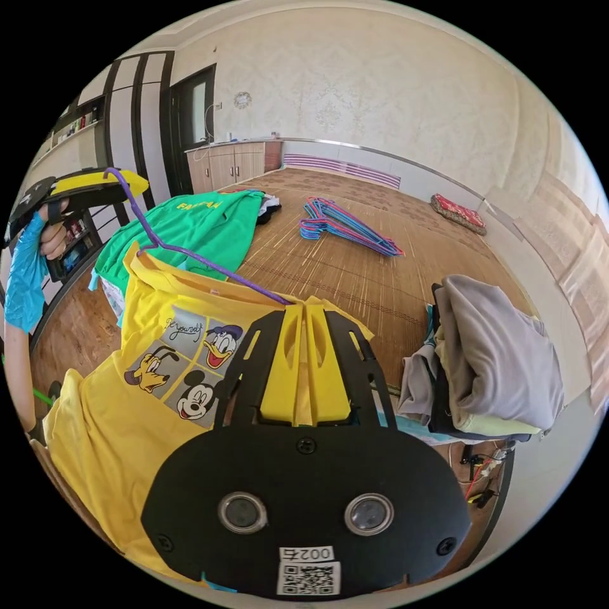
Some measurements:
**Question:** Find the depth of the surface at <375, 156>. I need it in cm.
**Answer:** 173.0

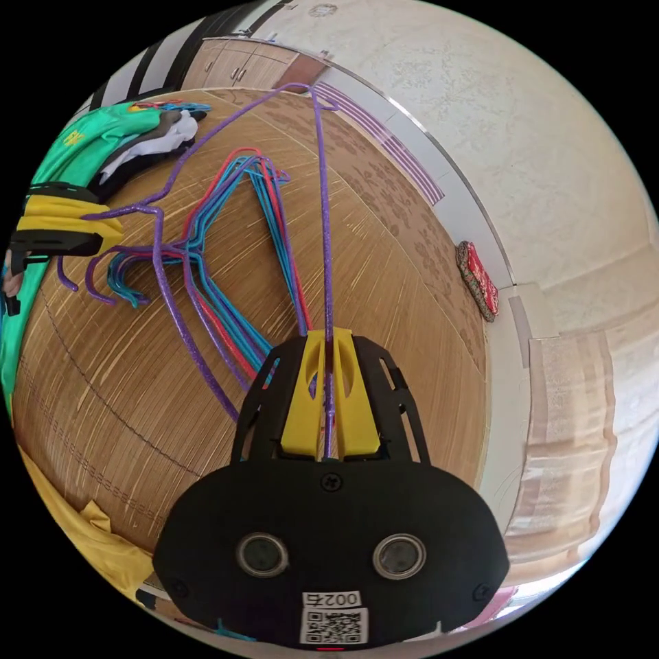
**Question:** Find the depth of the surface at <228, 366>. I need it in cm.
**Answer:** 27.8

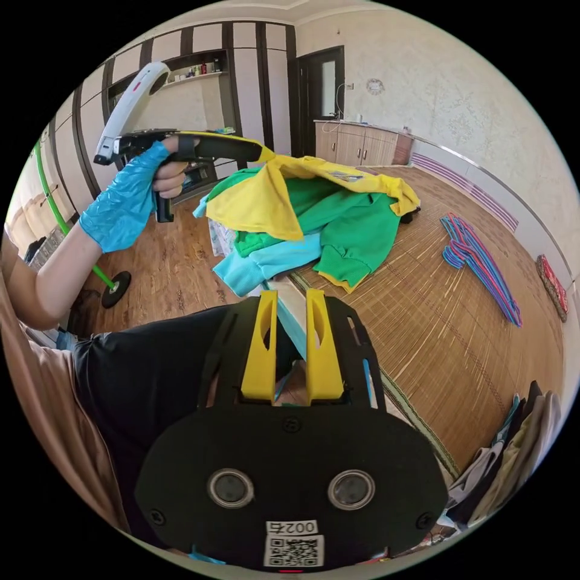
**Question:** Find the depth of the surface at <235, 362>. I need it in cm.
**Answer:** 6.8

